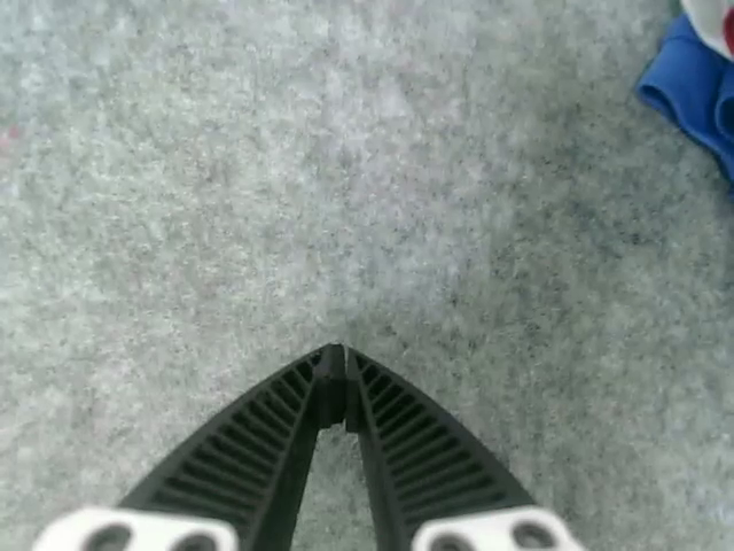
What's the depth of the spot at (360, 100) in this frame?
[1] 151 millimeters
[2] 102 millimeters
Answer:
[1]
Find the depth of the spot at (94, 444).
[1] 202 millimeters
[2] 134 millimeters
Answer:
[2]
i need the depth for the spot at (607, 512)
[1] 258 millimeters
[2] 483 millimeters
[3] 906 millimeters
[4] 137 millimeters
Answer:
[4]
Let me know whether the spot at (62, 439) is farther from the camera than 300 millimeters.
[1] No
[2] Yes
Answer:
[1]
